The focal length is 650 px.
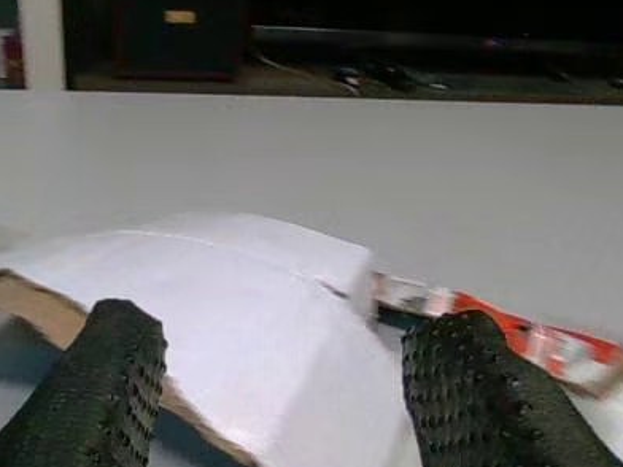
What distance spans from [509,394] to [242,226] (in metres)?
0.232

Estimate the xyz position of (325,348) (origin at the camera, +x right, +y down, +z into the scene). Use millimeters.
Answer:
(4, 40, 226)

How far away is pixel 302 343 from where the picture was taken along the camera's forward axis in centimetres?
22.1

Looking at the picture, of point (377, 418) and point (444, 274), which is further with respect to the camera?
point (444, 274)

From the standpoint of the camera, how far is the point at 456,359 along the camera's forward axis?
8.6cm

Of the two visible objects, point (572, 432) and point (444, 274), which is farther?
point (444, 274)

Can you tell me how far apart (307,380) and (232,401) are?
0.112ft

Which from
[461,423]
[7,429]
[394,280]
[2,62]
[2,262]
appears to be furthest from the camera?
[2,62]

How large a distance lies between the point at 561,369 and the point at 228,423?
194mm

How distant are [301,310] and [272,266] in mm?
30

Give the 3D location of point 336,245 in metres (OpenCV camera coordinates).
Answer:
(0.011, 0.006, 0.301)

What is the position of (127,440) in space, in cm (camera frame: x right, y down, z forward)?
(-2.2, 2.4, 7.3)

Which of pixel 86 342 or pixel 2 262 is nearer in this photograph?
pixel 86 342

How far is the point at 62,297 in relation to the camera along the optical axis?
200 mm

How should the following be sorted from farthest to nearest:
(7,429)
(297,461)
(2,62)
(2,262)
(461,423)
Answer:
(2,62) → (2,262) → (297,461) → (461,423) → (7,429)

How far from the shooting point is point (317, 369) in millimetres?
215

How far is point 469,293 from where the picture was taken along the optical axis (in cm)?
37.2

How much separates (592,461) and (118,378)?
0.050 meters

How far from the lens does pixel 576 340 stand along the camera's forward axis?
1.096ft

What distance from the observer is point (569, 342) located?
0.331 m

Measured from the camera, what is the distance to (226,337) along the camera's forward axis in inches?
8.07

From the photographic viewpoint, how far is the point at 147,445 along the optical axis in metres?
0.085

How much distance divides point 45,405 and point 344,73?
4.178ft
